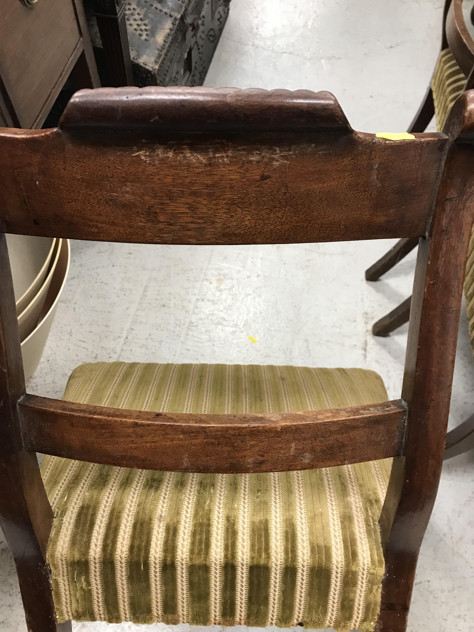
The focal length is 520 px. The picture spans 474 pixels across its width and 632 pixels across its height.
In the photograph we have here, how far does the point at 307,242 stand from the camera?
1.27ft

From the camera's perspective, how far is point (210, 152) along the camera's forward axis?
36 centimetres

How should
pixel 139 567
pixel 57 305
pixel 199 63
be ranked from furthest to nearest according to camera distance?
pixel 199 63, pixel 57 305, pixel 139 567

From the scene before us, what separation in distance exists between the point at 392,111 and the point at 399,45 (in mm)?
615

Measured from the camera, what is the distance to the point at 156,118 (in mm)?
324

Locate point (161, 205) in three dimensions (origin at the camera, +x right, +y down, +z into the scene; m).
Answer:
(-0.06, -0.08, 0.38)

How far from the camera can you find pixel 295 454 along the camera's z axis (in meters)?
0.47

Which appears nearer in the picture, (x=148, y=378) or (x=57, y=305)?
(x=148, y=378)

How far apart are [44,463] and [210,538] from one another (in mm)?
233

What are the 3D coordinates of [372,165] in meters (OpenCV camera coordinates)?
(0.10, -0.11, 0.37)

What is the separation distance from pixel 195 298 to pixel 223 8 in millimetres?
1634

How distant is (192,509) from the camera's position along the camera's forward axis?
22.9 inches

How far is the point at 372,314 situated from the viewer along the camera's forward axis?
1438 mm

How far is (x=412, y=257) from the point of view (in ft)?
5.24

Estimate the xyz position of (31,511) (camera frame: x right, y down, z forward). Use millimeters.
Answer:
(-201, 192, 510)

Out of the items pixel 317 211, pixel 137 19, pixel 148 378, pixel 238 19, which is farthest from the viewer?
pixel 238 19

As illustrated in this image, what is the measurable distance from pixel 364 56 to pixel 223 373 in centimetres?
210

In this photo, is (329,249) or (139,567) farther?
(329,249)

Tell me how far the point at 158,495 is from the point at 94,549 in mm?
86

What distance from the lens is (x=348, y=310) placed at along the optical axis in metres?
1.45

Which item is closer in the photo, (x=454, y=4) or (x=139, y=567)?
(x=139, y=567)

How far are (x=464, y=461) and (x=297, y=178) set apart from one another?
1030 mm

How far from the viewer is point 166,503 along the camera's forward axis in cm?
58
